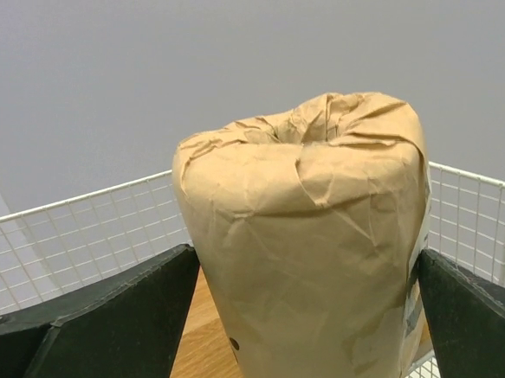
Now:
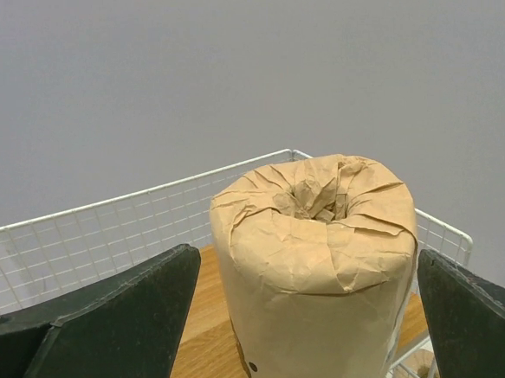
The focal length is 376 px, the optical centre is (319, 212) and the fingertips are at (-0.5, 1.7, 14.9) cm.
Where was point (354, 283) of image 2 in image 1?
[329, 194]
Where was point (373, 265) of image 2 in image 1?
[355, 171]
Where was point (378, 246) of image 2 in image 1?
[364, 155]
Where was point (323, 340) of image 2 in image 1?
[306, 289]
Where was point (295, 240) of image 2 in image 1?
[259, 160]
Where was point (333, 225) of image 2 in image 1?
[312, 146]
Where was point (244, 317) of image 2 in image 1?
[209, 271]
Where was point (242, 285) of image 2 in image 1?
[197, 222]
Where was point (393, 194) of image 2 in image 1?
[393, 115]
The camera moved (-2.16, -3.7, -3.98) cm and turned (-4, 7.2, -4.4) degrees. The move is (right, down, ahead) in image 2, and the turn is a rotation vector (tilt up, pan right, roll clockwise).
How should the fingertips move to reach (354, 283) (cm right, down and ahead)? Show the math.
In image 1: (329, 194)
Lens distortion: small
With the camera's turn undone = (329, 194) rotated by (4, -7.2, 4.4) degrees = (284, 166)
Parallax in y = 166 - 283 = -117 px
Pixels from centre = 166 - 212 = -46 px
Depth = (focal length * move down - pixels from centre * move ahead) / parallax = (376 * (-3.7) - (-46) * (-3.98)) / (-117) = (-1391.2 - 183.08) / (-117) = -1574.28 / (-117) = 13.5 cm
Right of the camera = (x - centre x) * depth / focal length = (354 - 319) * 13.5 / 376 = 1.3 cm
Down from the camera = (y - centre y) * depth / focal length = (283 - 212) * 13.5 / 376 = 2.5 cm
From the fingertips = (right, down, depth) - fingertips = (1.3, 2.5, 13.5) - (-0.5, 1.7, 14.9) = (1.8, 0.8, -1.4) cm
Between the fingers? yes
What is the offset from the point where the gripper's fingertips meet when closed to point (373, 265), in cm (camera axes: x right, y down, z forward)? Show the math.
In image 1: (355, 171)
Lens distortion: small
With the camera's turn undone = (355, 171) rotated by (4, -7.2, 4.4) degrees = (312, 146)
Parallax in y = 146 - 265 = -119 px
Pixels from centre = 146 - 212 = -66 px
Depth = (focal length * move down - pixels from centre * move ahead) / parallax = (376 * (-3.7) - (-66) * (-3.98)) / (-119) = (-1391.2 - 262.68) / (-119) = -1653.88 / (-119) = 13.9 cm
Right of the camera = (x - centre x) * depth / focal length = (373 - 319) * 13.9 / 376 = 2.0 cm
Down from the camera = (y - centre y) * depth / focal length = (265 - 212) * 13.9 / 376 = 2.0 cm
From the fingertips = (right, down, depth) - fingertips = (2.0, 2.0, 13.9) - (-0.5, 1.7, 14.9) = (2.5, 0.3, -1.0) cm
Between the fingers? maybe
